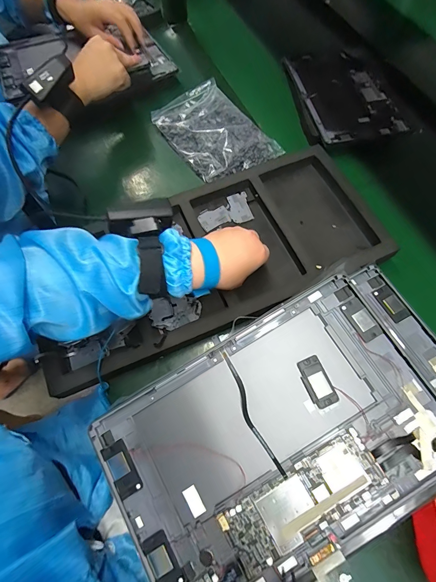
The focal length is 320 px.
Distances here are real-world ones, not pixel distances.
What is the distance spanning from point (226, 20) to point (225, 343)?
2.482 feet

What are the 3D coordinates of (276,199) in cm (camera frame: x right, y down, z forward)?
(9.1, -14.2, 48.8)

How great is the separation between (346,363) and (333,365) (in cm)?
1.1

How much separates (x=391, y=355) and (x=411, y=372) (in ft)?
0.064

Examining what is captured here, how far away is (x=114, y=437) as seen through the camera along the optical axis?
26.0 centimetres

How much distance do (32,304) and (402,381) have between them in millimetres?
321

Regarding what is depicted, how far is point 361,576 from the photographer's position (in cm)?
32.2

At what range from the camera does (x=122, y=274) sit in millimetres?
301

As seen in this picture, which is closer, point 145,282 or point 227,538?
point 227,538

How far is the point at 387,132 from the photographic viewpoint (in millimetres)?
535

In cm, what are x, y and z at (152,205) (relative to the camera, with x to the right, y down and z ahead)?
(-7.2, -9.4, 34.6)

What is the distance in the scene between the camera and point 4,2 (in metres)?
0.604

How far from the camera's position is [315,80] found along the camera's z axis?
58.6 centimetres

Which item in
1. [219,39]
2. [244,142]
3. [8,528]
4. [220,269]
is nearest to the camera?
[8,528]

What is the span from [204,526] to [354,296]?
22.0 centimetres

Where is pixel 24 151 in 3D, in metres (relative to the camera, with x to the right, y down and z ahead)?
(-0.249, -0.180, 0.406)

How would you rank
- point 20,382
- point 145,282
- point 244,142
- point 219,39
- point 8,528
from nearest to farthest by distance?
point 8,528 < point 145,282 < point 244,142 < point 219,39 < point 20,382

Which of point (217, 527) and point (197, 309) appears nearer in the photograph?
point (217, 527)

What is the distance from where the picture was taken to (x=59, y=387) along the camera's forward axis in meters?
0.370

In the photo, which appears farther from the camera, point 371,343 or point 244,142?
point 244,142

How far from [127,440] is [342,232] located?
1.263ft

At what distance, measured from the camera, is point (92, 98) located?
0.488 meters

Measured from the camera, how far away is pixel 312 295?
0.283 m
